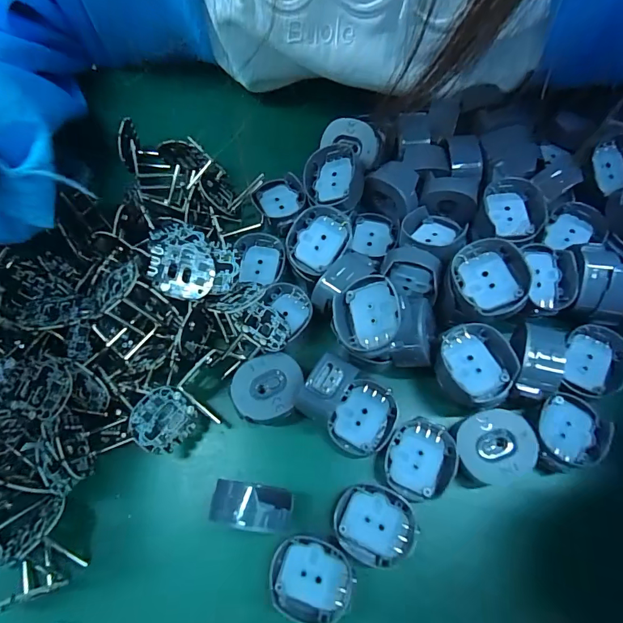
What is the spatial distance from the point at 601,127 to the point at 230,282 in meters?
0.183

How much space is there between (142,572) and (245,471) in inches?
2.05

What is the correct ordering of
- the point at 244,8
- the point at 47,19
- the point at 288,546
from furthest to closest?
the point at 47,19
the point at 244,8
the point at 288,546

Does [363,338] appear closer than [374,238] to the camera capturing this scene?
Yes

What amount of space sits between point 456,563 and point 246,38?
0.249 metres

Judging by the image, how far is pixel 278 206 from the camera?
0.198 metres

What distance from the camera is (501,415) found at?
0.147 m

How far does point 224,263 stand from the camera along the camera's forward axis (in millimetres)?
165

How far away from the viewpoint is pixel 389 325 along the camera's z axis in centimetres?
14.3

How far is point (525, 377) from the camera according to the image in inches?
5.74

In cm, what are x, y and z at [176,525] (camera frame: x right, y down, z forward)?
(-5.5, 8.7, 15.8)

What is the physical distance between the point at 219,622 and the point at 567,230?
0.713 feet

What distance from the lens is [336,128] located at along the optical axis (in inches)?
7.76

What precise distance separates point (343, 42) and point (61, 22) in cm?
15.2

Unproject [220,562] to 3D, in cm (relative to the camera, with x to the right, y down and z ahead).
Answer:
(-3.6, 9.8, 15.3)

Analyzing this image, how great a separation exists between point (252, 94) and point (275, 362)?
0.531ft

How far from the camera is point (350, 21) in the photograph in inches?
7.20

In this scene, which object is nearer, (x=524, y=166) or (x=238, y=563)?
(x=238, y=563)

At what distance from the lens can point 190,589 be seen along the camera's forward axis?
0.148 m

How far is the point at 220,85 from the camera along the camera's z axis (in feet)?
0.780

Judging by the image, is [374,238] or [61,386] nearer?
[61,386]

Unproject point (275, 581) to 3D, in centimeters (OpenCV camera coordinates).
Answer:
(-1.2, 9.3, 13.4)

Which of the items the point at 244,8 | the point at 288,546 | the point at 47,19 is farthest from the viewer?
the point at 47,19
